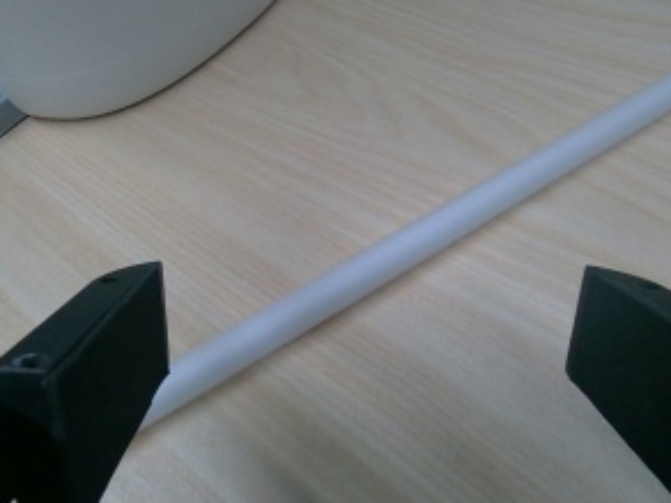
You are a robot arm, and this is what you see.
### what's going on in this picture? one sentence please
a long white rod lies diagonally across a light wood-grain surface between two black gripper fingers, with part of a rounded whitish object at the top left.

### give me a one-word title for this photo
gripper

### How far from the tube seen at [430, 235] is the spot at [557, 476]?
~2.8 inches

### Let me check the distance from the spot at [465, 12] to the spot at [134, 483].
~8.8 inches

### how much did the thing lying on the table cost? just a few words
can't tell from a photo

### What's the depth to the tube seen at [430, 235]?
~5.9 inches

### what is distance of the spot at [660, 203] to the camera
~6.5 inches

